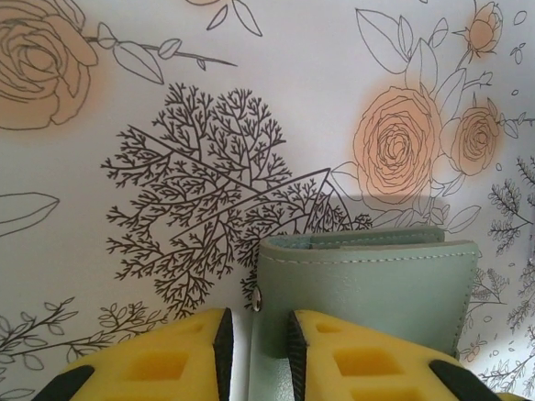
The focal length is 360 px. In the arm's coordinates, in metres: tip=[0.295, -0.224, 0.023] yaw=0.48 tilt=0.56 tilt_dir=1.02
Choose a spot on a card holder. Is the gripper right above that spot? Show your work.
Card holder: at (399, 283)
Going straight down, the gripper lands at: (260, 324)
Gap right in the picture ≈ 0.039 m
Gap up in the picture ≈ 0.008 m
Picture right, in the arm's axes = (cos(yaw), sin(yaw)) = (cos(0.48), sin(0.48)) = (0.887, 0.462)
Picture up, in the arm's axes = (-sin(yaw), cos(yaw)) = (-0.462, 0.887)
Move = gap right * picture right + gap up * picture up = 0.039 * (0.887, 0.462) + 0.008 * (-0.462, 0.887) = (0.031, 0.025) m
Target = tip + move = (0.295, -0.224) + (0.031, 0.025) = (0.326, -0.199) m
Distance to move = sqrt(0.031^2 + 0.025^2) = 0.040 m
Lined up (within 0.02 m)? 0.040 >= 0.02, so no
